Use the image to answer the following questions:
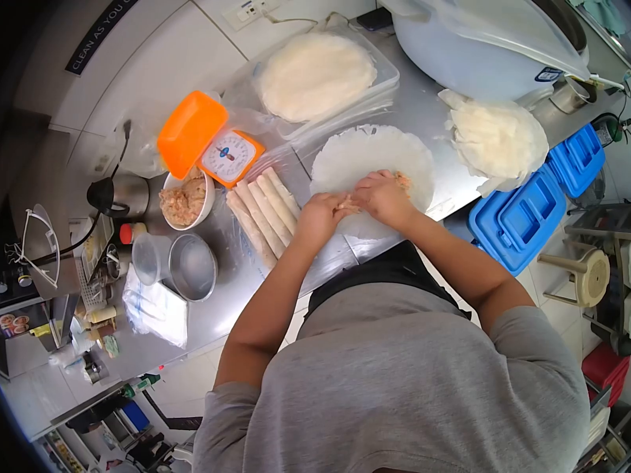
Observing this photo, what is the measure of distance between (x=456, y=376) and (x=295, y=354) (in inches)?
6.04

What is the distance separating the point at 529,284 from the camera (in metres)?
1.028

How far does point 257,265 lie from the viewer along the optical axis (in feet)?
1.837

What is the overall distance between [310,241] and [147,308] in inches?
25.19

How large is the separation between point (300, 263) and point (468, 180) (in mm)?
384

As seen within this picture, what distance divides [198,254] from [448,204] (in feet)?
1.969

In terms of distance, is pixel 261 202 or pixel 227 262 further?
pixel 227 262

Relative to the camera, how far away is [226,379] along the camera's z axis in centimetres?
27.2

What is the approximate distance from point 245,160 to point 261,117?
0.358 feet

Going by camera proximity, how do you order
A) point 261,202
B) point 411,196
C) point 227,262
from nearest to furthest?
point 411,196 < point 261,202 < point 227,262

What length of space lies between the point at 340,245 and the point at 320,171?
0.538 feet

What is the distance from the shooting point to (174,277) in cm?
57.4

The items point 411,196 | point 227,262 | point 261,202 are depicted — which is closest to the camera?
point 411,196

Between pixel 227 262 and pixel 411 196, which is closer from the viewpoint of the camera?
pixel 411 196

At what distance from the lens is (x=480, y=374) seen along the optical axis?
14.0cm

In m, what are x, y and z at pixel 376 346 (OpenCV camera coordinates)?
(0.054, 0.102, 0.202)

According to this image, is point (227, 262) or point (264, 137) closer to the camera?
point (264, 137)

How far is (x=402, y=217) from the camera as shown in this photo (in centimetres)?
38.3

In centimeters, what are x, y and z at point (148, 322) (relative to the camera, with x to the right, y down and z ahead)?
(-58.6, 28.4, 64.7)

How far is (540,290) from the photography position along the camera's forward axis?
1018mm

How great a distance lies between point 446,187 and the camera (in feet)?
1.446

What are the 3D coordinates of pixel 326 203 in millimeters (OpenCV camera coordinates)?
(19, -59, 435)

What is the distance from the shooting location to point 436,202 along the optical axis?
1.456 ft
